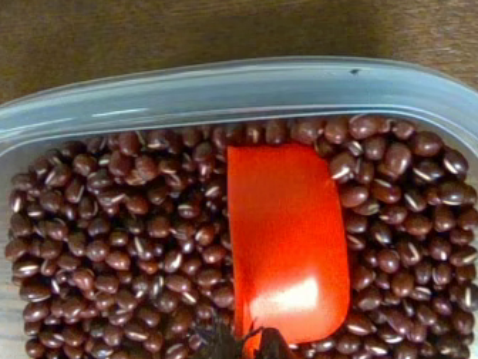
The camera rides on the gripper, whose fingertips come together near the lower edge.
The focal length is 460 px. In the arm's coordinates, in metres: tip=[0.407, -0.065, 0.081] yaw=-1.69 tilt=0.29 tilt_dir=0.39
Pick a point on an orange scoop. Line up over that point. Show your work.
Orange scoop: at (289, 245)
Where the gripper would land: (263, 309)
Error right in the picture ≈ 0.006 m
Error up in the picture ≈ 0.015 m
Picture right, in the arm's axes = (cos(yaw), sin(yaw)) = (cos(-1.69), sin(-1.69)) = (-0.119, -0.993)
Picture up, in the arm's axes = (-sin(yaw), cos(yaw)) = (0.993, -0.119)
Move = error right × picture right + error up × picture up = 0.006 × (-0.119, -0.993) + 0.015 × (0.993, -0.119) = (0.014, -0.008) m
Target = tip + move = (0.407, -0.065) + (0.014, -0.008) = (0.421, -0.073) m
Distance to move = √(0.014² + (-0.008)²) = 0.016 m
Already lined up (within 0.02 m)? 0.016 < 0.02, so yes
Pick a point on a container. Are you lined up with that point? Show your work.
Container: at (279, 87)
Where the gripper would land: (263, 309)
Error right in the picture ≈ 0.004 m
Error up in the picture ≈ 0.053 m
Picture right, in the arm's axes = (cos(yaw), sin(yaw)) = (cos(-1.69), sin(-1.69)) = (-0.119, -0.993)
Picture up, in the arm's axes = (-sin(yaw), cos(yaw)) = (0.993, -0.119)
Move = error right × picture right + error up × picture up = 0.004 × (-0.119, -0.993) + 0.053 × (0.993, -0.119) = (0.052, -0.010) m
Target = tip + move = (0.407, -0.065) + (0.052, -0.010) = (0.459, -0.075) m
Distance to move = √(0.052² + (-0.010)²) = 0.053 m
Lined up (within 0.02 m)? 0.053 ≥ 0.02, so no
